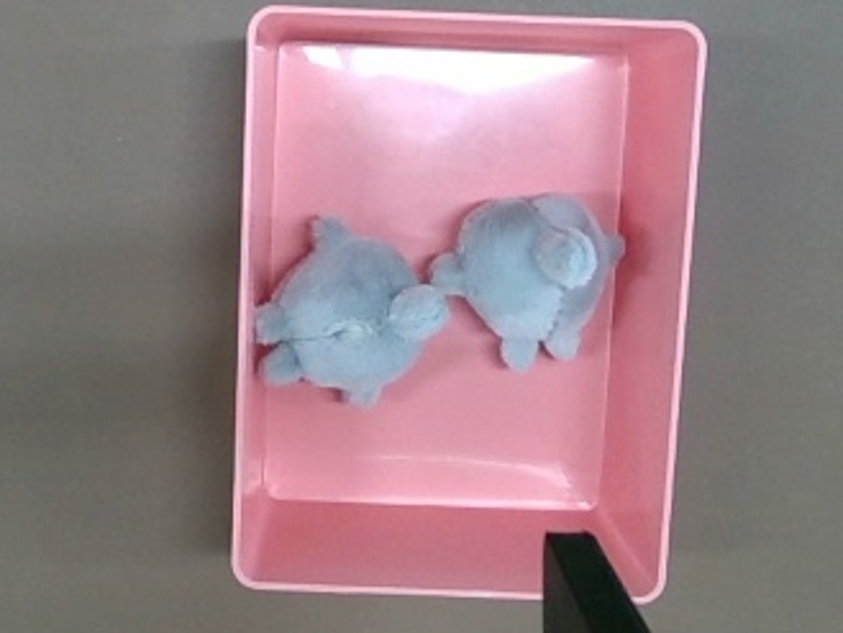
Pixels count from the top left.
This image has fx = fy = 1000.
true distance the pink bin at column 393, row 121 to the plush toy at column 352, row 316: 132 mm
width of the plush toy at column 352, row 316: 89 mm
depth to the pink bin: 623 mm
